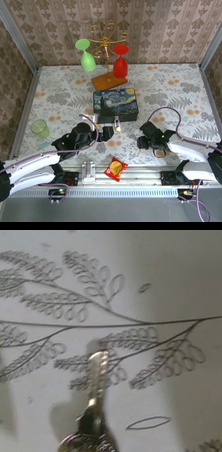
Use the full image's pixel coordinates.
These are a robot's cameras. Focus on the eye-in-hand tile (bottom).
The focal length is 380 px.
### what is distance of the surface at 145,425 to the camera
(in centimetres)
About 9.3 centimetres.

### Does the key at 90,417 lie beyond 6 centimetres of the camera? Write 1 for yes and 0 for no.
1

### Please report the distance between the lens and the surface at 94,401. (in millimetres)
About 95 millimetres.

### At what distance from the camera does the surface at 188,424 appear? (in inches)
About 3.6 inches.

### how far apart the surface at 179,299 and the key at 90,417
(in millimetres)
About 37 millimetres.

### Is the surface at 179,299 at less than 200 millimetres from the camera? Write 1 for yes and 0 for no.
1

